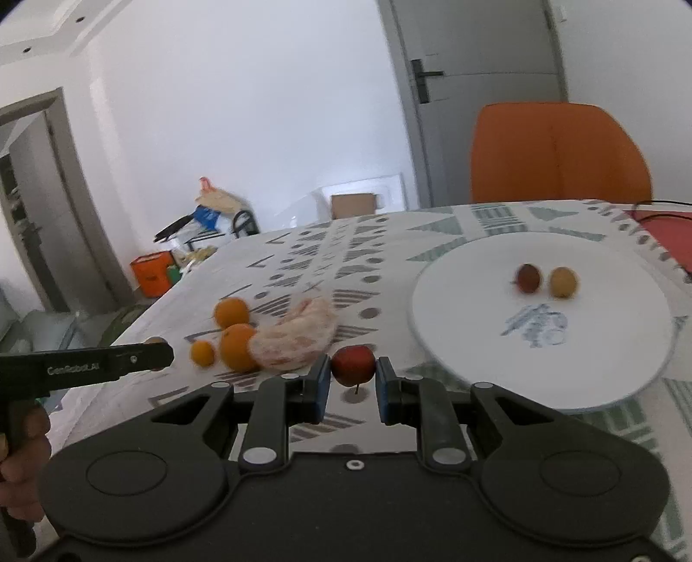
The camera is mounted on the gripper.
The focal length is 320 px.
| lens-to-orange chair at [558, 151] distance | 23.6 in. |
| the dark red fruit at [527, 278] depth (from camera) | 9.8 in. |
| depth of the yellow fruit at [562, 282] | 9.1 in. |
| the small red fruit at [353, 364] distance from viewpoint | 4.9 in. |
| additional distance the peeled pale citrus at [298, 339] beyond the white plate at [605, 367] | 3.6 in. |
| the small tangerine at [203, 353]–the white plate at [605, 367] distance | 12.7 in. |
